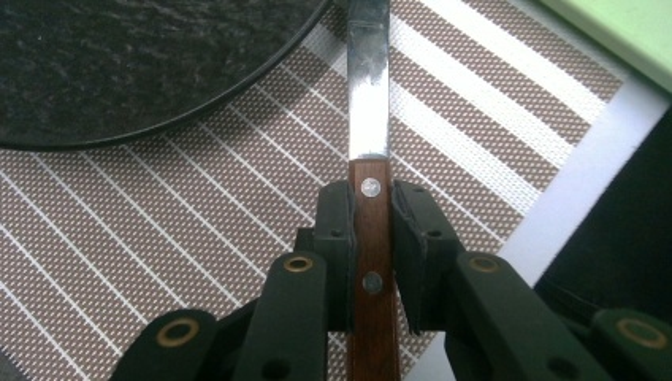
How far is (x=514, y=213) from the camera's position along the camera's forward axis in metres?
0.125

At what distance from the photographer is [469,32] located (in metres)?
0.137

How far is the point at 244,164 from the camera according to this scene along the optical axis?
130 mm

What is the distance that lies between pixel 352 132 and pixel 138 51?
8.7 cm

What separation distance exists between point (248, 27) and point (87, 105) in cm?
6.0

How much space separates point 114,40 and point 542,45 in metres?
0.164

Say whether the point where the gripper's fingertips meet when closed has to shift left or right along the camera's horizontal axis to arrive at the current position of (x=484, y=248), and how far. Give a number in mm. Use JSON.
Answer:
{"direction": "right", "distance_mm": 44}

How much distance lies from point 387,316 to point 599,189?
0.324ft

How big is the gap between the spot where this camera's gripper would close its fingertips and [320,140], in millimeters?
35

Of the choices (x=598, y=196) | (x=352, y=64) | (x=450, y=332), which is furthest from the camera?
(x=598, y=196)

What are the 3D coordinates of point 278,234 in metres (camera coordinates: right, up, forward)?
(-0.021, -0.016, 0.126)

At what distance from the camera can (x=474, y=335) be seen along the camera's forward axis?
61mm

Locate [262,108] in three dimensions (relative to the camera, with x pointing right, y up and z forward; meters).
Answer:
(-0.029, 0.032, 0.133)

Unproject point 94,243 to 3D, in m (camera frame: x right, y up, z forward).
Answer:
(-0.089, -0.019, 0.126)

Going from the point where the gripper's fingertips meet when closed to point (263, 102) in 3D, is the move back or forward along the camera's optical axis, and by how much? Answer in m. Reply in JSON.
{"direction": "forward", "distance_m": 0.020}

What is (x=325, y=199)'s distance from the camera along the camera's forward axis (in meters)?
0.090

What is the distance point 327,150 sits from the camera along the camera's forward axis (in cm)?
13.1

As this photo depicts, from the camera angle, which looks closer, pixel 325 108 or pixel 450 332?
pixel 450 332

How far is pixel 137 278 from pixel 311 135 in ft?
0.270

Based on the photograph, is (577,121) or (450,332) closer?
(450,332)

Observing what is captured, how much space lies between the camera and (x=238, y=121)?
133 millimetres

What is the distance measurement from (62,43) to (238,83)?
74 mm

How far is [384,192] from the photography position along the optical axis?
92 mm

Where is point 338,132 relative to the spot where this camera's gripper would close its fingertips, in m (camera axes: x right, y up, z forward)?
(-0.009, 0.030, 0.018)

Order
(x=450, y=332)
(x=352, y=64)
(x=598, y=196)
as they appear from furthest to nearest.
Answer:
(x=598, y=196)
(x=352, y=64)
(x=450, y=332)

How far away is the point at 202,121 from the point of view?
0.435ft

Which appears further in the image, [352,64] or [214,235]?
[214,235]
